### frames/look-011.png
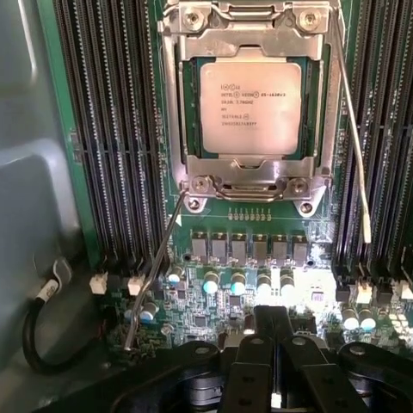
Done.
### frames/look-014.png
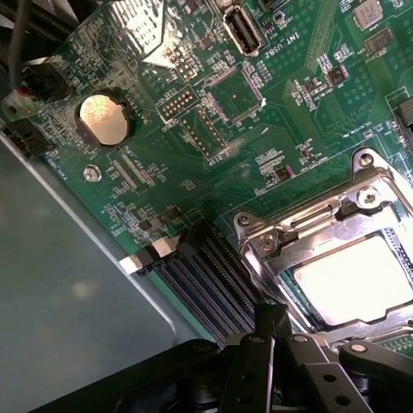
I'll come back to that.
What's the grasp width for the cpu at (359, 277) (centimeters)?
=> 4.3
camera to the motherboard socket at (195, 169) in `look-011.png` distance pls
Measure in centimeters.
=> 15.7
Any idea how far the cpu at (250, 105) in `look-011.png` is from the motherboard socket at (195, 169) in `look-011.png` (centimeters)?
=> 3.8
